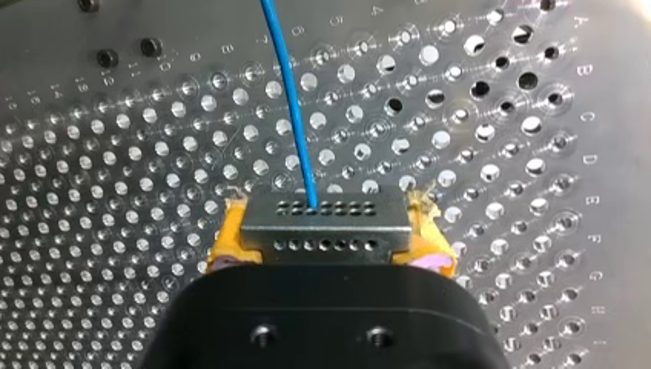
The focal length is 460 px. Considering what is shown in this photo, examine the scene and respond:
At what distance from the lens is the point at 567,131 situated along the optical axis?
8.29 inches

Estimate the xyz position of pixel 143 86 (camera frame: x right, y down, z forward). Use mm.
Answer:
(-103, -59, 265)

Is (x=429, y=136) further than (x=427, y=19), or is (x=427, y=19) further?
(x=429, y=136)

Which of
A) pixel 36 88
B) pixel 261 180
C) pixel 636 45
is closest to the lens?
pixel 636 45

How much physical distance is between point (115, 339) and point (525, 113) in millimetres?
328

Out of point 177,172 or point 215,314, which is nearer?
point 215,314

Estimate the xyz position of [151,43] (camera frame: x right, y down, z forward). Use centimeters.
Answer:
(-9.4, -8.0, 25.2)

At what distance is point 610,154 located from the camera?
20.9 cm

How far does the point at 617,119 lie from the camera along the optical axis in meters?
0.203

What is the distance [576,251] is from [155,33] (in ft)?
0.808

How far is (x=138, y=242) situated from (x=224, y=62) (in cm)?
14.3

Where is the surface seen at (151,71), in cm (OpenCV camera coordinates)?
(-9.7, -6.6, 26.0)

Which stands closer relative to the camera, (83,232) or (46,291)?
(83,232)

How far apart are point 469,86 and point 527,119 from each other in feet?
0.101

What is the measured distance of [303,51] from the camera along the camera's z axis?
231 millimetres

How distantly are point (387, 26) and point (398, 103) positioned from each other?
0.038 m

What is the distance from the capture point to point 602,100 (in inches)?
7.94

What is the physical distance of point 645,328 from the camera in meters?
0.235

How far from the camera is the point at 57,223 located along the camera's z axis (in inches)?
12.89

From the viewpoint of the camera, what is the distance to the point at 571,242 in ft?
0.752

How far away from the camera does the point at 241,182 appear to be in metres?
0.271

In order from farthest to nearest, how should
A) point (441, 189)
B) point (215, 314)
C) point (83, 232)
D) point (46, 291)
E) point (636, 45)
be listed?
1. point (46, 291)
2. point (83, 232)
3. point (441, 189)
4. point (636, 45)
5. point (215, 314)

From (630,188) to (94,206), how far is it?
0.314 m
